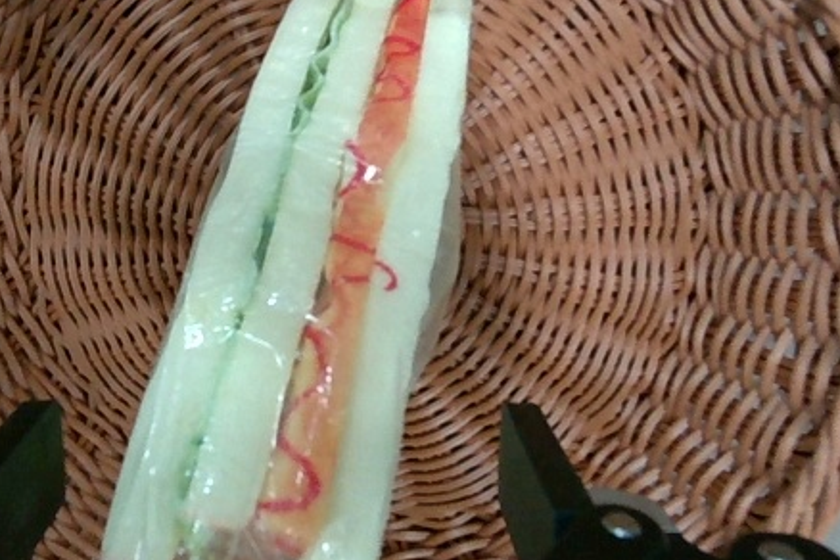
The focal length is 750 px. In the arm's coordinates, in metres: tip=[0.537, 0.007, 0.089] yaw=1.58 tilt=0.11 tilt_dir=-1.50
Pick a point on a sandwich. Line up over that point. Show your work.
Sandwich: at (309, 300)
Where the gripper would land: (287, 413)
Gap right in the picture ≈ 0.007 m
Gap up in the picture ≈ 0.030 m
Picture right, in the arm's axes = (cos(yaw), sin(yaw)) = (cos(1.58), sin(1.58)) = (-0.009, 1.000)
Picture up, in the arm's axes = (-sin(yaw), cos(yaw)) = (-1.000, -0.009)
Move = gap right × picture right + gap up × picture up = 0.007 × (-0.009, 1.000) + 0.030 × (-1.000, -0.009) = (-0.030, 0.007) m
Goal = tip + move = (0.537, 0.007) + (-0.030, 0.007) = (0.507, 0.014) m
Length of the move = √((-0.030)² + 0.007²) = 0.031 m
Already lined up (within 0.02 m)? 0.031 ≥ 0.02, so no
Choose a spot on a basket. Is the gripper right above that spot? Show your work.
Basket: at (683, 89)
Where the gripper would land: (287, 413)
Gap right in the picture ≈ 0.105 m
Gap up in the picture ≈ 0.066 m
Picture right, in the arm's axes = (cos(yaw), sin(yaw)) = (cos(1.58), sin(1.58)) = (-0.009, 1.000)
Picture up, in the arm's axes = (-sin(yaw), cos(yaw)) = (-1.000, -0.009)
Move = gap right × picture right + gap up × picture up = 0.105 × (-0.009, 1.000) + 0.066 × (-1.000, -0.009) = (-0.067, 0.104) m
Goal = tip + move = (0.537, 0.007) + (-0.067, 0.104) = (0.470, 0.111) m
Length of the move = √((-0.067)² + 0.104²) = 0.124 m
Lined up (within 0.02 m)? 0.124 ≥ 0.02, so no
